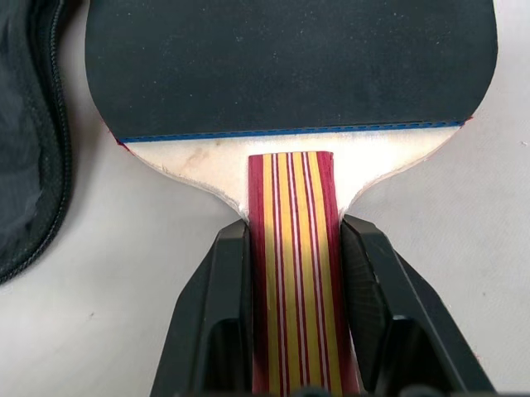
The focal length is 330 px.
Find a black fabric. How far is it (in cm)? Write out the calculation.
Pixel: (183, 68)
Edges: (87, 69), (493, 69)
Apparent size = 493 - 87 = 406 px
True size: about 13.1 cm
Depth = focal length * true size / apparent size = 330 * 13.1 / 406 = 10.6 cm
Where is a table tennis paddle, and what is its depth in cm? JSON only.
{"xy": [278, 107], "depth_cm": 10.1}
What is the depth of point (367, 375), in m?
0.066
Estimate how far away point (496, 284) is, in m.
0.111
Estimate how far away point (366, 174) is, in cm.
9.7
